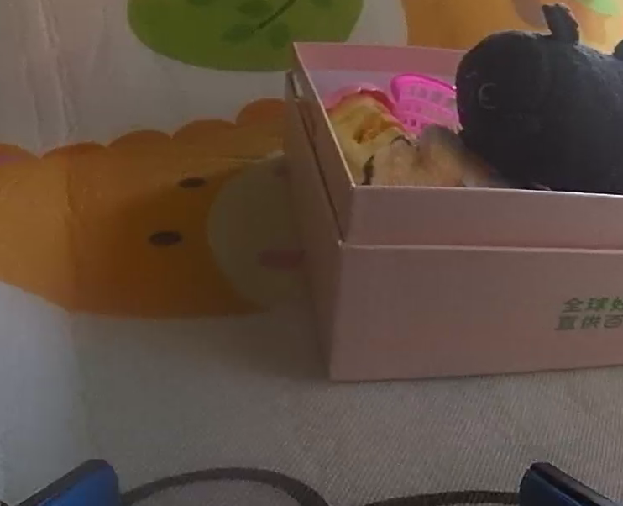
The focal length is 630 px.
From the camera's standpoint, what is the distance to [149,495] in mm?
157

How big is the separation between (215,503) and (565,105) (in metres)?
0.184

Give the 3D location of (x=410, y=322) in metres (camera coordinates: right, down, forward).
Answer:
(0.030, 0.021, 0.188)

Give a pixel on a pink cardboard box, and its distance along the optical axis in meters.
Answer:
(568, 298), 0.191 meters

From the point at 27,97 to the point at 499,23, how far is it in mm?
334

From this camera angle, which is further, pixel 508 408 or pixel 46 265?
pixel 46 265

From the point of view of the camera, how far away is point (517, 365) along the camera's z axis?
203mm

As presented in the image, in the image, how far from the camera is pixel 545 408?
0.631ft

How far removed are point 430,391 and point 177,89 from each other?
0.283 meters

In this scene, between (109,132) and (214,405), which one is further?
(109,132)

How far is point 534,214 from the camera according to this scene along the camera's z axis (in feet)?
0.574

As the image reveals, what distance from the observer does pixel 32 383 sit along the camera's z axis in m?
0.187

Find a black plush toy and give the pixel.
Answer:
[555,118]

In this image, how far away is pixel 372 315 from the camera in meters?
0.186

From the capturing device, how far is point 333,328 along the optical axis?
7.42 inches

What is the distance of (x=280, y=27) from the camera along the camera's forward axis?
1.330 feet

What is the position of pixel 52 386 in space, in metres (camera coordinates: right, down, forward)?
(-0.084, 0.042, 0.187)

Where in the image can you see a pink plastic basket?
(421,97)

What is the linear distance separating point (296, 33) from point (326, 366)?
27.4 cm

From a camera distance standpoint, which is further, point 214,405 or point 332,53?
point 332,53
